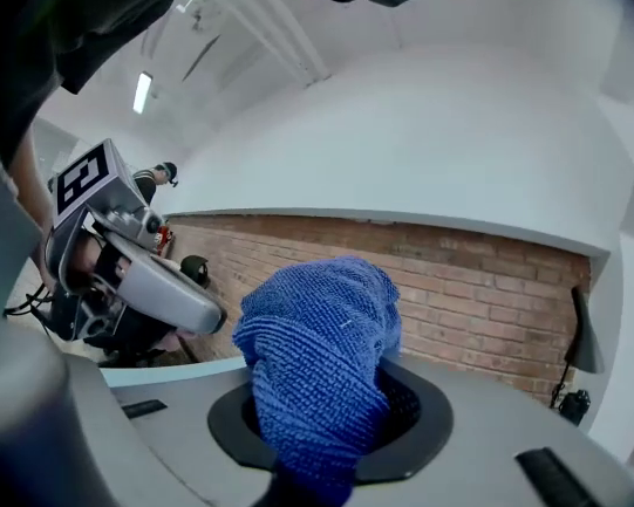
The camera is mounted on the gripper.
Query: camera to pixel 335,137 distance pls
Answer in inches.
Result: I'd say 34.1 inches.
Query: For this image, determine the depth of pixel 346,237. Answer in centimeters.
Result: The depth is 83.6 centimeters.
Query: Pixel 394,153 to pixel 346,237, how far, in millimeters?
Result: 434 millimeters or so.
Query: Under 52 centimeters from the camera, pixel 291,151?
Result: no
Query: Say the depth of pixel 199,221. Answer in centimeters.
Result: That's 198.9 centimeters.
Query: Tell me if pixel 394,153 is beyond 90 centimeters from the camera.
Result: no
